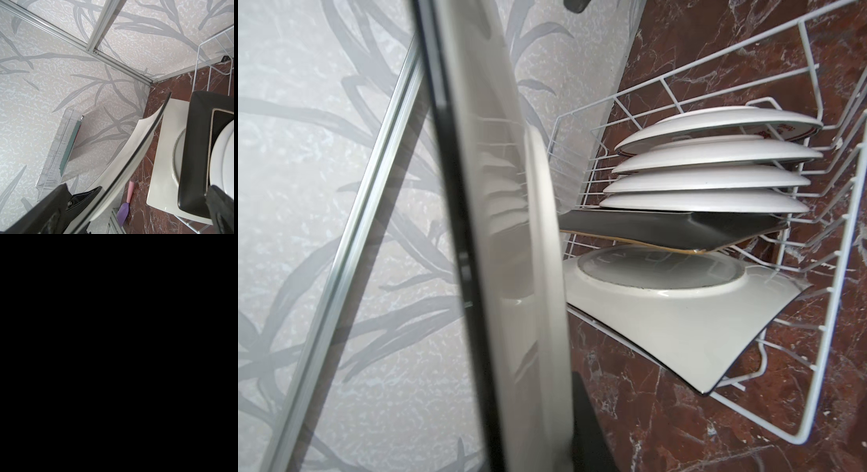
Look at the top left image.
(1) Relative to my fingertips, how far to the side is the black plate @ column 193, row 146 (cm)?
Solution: 10.2 right
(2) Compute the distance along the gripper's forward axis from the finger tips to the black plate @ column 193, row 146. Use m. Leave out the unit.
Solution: 0.125
